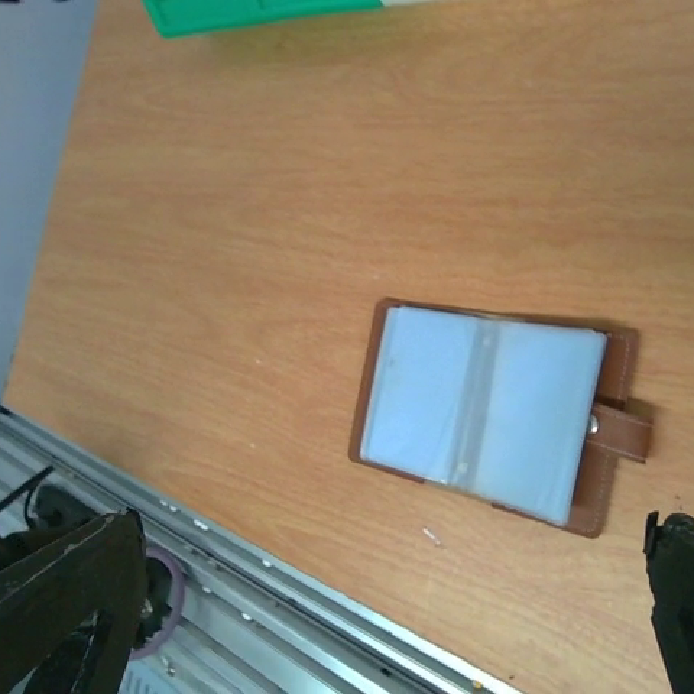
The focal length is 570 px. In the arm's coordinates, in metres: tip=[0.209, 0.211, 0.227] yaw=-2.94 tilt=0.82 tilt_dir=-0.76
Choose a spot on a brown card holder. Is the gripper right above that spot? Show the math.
Brown card holder: pixel (620, 434)
Going straight down, the gripper lands at: (629, 482)
Offset right in the image ≈ 0.000 m
Offset up in the image ≈ 0.024 m
Image right, in the arm's axes = (cos(yaw), sin(yaw)) = (cos(-2.94), sin(-2.94)) = (-0.980, -0.200)
Image up, in the arm's axes = (-sin(yaw), cos(yaw)) = (0.200, -0.980)
Move = offset right · image right + offset up · image up = 0.000 · (-0.980, -0.200) + 0.024 · (0.200, -0.980) = (0.005, -0.024) m
Goal = tip + move = (0.209, 0.211) + (0.005, -0.024) = (0.214, 0.187) m
Distance to move = √(0.005² + (-0.024)²) = 0.025 m
Lined up (within 0.02 m)? 0.025 ≥ 0.02, so no
